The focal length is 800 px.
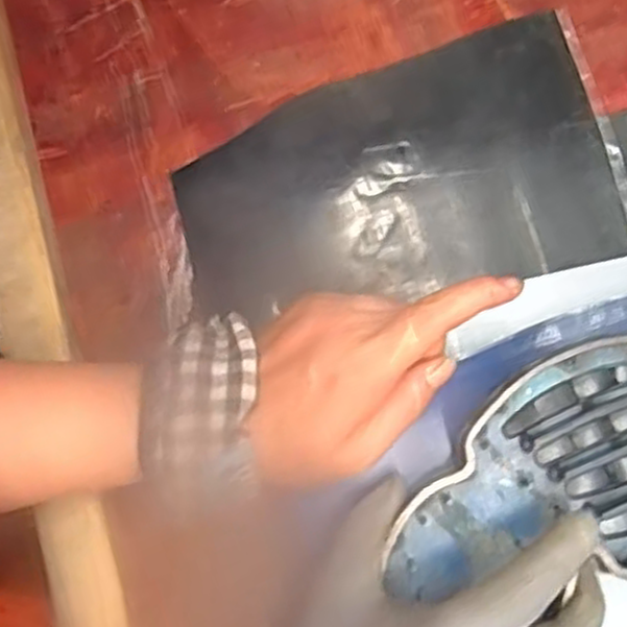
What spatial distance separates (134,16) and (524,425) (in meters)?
0.319

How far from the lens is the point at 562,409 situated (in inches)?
14.45

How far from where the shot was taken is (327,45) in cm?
44.9

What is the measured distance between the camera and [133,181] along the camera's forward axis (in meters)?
0.451

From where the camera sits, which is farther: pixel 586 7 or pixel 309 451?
pixel 586 7

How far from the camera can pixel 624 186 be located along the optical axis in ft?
1.386

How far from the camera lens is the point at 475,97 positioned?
43.9 cm

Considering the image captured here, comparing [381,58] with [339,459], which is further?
[381,58]

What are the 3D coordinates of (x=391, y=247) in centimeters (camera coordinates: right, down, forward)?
(4.2, -3.6, 42.5)

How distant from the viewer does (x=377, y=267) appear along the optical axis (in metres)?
0.424

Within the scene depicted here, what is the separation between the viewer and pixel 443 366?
35.8 centimetres

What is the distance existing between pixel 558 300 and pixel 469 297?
7.9cm

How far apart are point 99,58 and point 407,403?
0.270 meters

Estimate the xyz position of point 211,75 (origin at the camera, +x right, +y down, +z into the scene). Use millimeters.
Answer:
(-58, -136, 454)

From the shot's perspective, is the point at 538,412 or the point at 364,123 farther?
the point at 364,123

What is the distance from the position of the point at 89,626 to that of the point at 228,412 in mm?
137

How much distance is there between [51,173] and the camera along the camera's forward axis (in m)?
0.453

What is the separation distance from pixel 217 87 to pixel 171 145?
4.3 centimetres

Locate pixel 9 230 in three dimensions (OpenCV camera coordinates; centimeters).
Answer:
(-15.5, -4.4, 42.8)

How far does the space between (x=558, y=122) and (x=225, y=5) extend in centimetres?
20.5

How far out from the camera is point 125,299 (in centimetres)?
44.3
